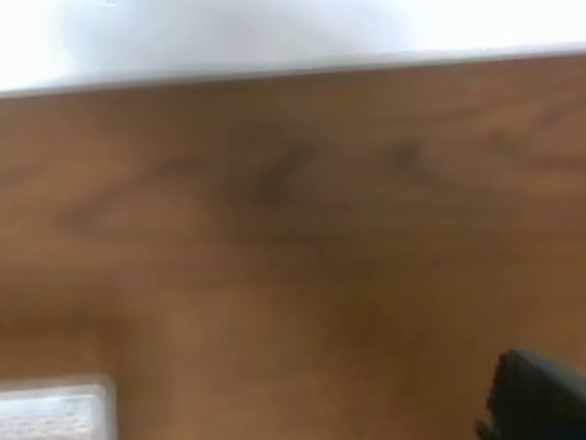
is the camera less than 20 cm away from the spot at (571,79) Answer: no
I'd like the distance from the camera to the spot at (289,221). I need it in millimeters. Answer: 436 mm
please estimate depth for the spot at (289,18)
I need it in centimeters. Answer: 41.9 cm
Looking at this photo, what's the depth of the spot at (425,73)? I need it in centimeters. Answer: 50.2 cm
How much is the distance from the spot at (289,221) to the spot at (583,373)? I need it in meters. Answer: 0.198 m
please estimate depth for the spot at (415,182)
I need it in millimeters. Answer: 464 mm
